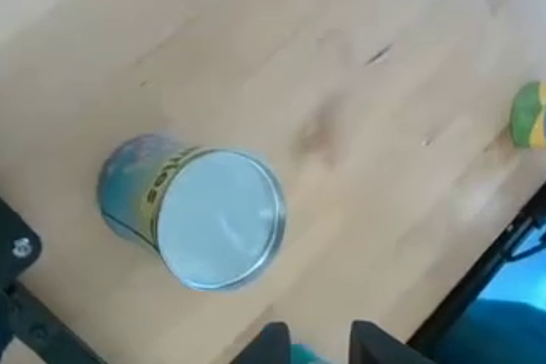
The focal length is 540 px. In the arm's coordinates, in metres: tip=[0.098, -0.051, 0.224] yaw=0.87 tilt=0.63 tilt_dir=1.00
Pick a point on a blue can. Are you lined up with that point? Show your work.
Blue can: pixel (212, 213)
Spot straight below the gripper: (36, 194)
Error right in the picture ≈ 0.054 m
Error up in the picture ≈ -0.002 m
Picture right, in the arm's axes = (cos(yaw), sin(yaw)) = (cos(0.87), sin(0.87)) = (0.645, 0.764)
Picture up, in the arm's axes = (-sin(yaw), cos(yaw)) = (-0.764, 0.645)
Move = error right * picture right + error up * picture up = 0.054 * (0.645, 0.764) + (-0.002) * (-0.764, 0.645) = (0.036, 0.040) m
Goal = tip + move = (0.098, -0.051) + (0.036, 0.040) = (0.134, -0.011) m
Distance to move = sqrt(0.036^2 + 0.040^2) = 0.054 m
Lined up (within 0.02 m)? 0.054 >= 0.02, so no
